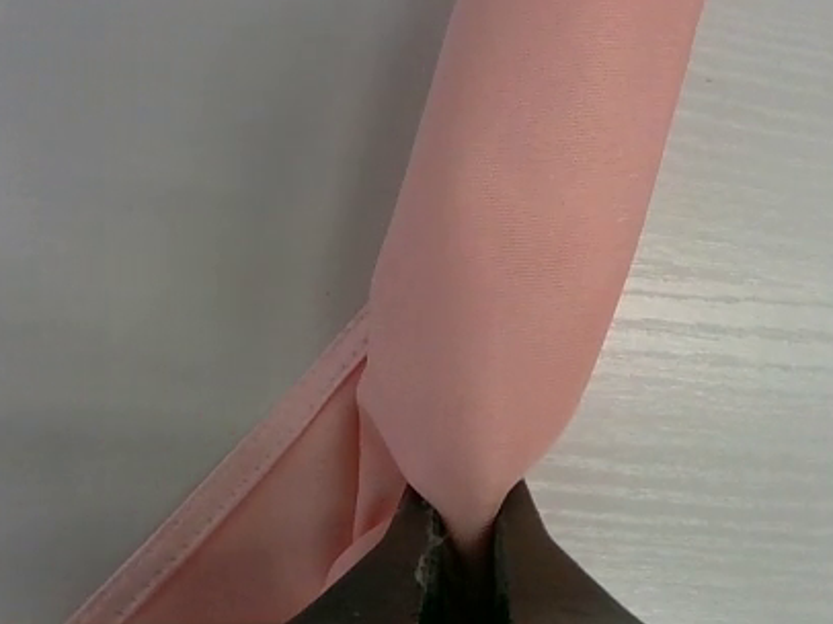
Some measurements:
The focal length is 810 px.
The gap between the jaw tips and the pink cloth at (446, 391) is about 26 mm.
